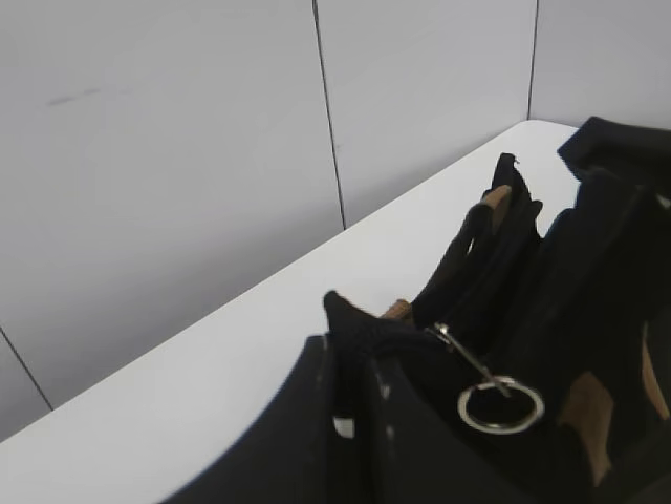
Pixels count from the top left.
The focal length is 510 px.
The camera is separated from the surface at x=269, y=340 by 0.47 m.
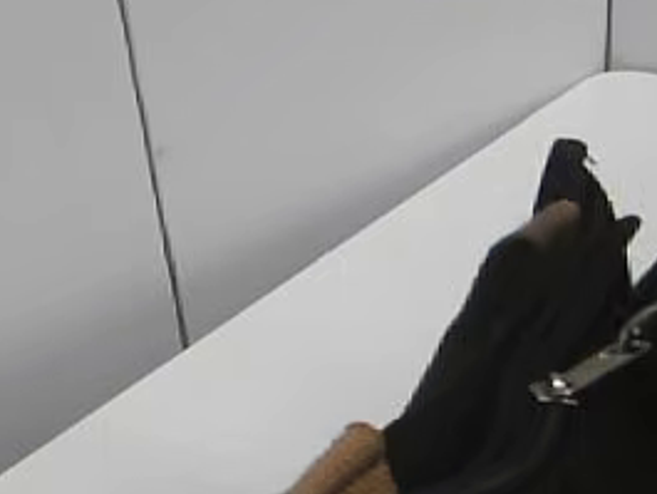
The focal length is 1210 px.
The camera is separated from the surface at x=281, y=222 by 0.68 m.
